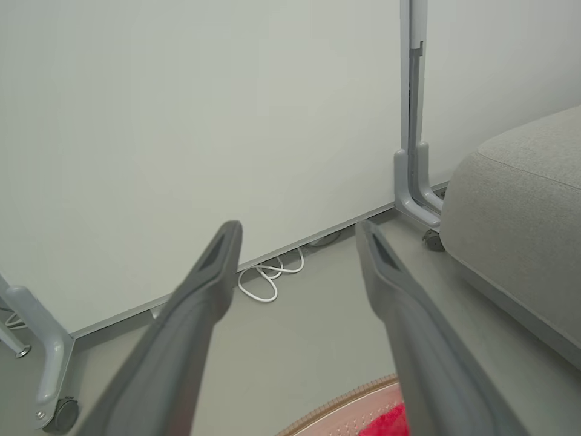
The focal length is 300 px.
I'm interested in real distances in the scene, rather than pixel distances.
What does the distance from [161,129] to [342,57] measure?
418mm

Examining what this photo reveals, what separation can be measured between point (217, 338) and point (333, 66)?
685 mm

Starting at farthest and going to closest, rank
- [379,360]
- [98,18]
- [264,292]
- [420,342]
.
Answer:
[264,292] → [379,360] → [98,18] → [420,342]

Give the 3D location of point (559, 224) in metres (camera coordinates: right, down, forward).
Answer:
(0.373, 0.010, 0.381)

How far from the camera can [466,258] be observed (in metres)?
0.57

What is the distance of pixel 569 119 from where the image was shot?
49.1cm

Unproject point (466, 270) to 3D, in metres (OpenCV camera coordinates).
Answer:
(0.369, 0.112, 0.600)

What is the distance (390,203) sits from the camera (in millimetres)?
900

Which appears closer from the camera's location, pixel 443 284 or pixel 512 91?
pixel 443 284

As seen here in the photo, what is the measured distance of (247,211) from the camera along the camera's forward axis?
0.74m

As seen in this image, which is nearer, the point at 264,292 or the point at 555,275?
the point at 555,275

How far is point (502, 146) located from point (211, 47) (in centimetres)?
56.3

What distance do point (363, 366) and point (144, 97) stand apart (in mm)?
666

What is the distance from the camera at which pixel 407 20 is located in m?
0.66

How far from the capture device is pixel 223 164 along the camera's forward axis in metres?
0.67

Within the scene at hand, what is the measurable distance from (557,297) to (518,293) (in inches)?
2.73

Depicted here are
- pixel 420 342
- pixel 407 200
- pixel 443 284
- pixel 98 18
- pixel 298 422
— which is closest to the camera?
pixel 420 342

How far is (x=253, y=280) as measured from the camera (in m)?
0.86

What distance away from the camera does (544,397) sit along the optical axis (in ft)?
1.51

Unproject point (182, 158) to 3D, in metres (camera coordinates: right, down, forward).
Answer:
(-0.226, -0.124, 0.631)

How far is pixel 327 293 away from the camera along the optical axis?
2.488ft

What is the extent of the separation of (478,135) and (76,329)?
124.6 centimetres

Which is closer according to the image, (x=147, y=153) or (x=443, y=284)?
(x=147, y=153)
